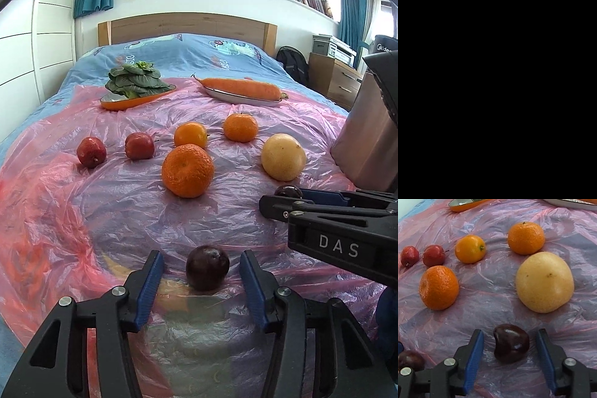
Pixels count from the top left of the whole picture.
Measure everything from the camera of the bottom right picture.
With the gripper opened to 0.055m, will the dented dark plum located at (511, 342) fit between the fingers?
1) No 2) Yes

2

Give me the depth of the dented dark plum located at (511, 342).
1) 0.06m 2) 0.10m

2

